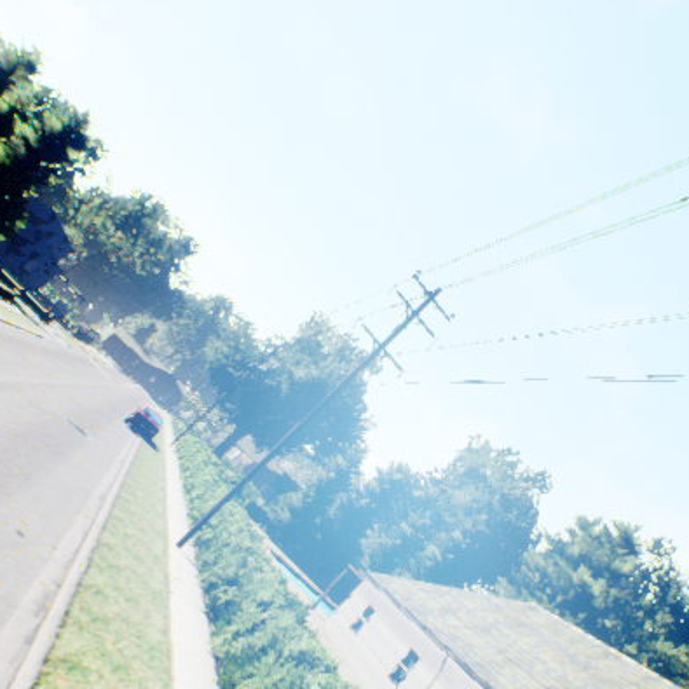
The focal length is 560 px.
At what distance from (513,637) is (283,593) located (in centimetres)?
1285

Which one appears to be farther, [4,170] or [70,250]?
[70,250]

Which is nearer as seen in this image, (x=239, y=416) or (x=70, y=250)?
(x=239, y=416)

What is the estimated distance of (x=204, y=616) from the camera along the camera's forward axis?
1249cm

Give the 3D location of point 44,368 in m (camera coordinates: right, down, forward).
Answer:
(-13.84, 1.46, 28.13)

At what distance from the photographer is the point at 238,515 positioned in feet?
62.7

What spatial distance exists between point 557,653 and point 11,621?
19.2 m

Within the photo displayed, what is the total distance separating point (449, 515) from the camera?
60.2 meters

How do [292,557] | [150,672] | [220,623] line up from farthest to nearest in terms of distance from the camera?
[292,557] > [220,623] > [150,672]

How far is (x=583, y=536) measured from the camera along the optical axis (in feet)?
167

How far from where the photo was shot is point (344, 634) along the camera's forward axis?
82.1 feet

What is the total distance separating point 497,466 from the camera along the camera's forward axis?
2497 inches

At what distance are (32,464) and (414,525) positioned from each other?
153ft

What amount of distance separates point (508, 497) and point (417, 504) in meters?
10.9

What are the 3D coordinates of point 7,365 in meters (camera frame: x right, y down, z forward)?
(-11.71, 0.99, 21.35)

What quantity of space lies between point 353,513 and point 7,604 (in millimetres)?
47354

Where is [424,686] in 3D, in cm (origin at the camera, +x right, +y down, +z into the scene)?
(292, 1249, 1855)

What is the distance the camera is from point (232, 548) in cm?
1528

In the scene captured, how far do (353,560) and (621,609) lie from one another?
4147 centimetres

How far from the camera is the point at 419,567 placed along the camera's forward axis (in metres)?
53.9

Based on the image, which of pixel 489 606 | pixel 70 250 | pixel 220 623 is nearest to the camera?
pixel 220 623

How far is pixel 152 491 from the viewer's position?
21623 mm

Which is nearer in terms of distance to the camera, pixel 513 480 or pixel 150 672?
pixel 150 672
